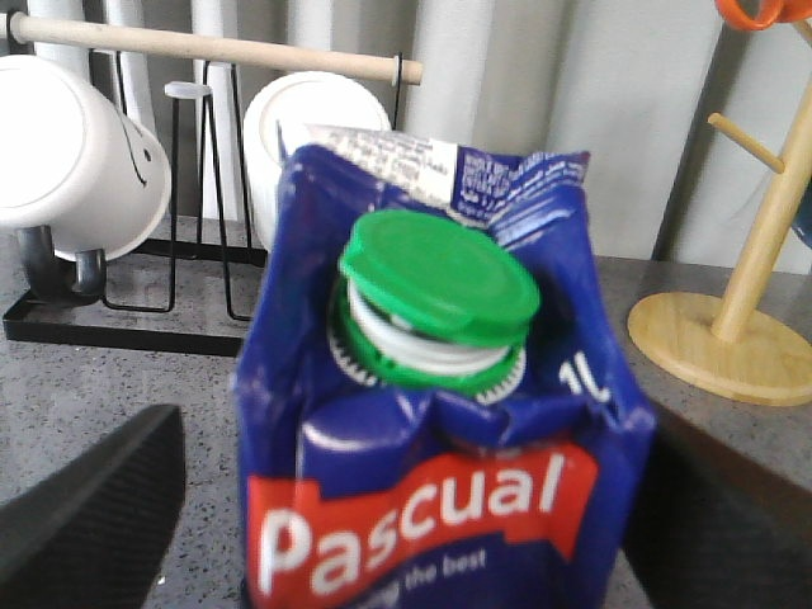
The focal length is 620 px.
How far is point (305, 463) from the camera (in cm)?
6.9
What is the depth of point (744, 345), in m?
0.452
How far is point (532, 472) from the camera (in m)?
0.078
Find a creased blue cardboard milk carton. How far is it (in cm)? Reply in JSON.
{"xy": [438, 445], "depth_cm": 7.4}
